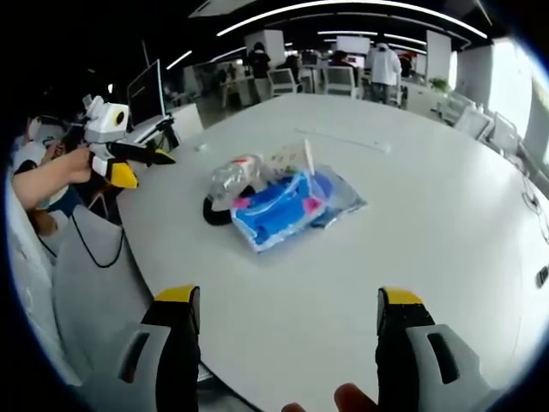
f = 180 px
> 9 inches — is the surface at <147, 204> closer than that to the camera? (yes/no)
no
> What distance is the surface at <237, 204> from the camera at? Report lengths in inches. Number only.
10.8
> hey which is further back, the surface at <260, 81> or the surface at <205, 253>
surface at <260, 81>
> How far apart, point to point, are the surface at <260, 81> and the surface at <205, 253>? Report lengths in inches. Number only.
146.4
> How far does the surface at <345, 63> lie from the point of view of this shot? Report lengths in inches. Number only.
74.8
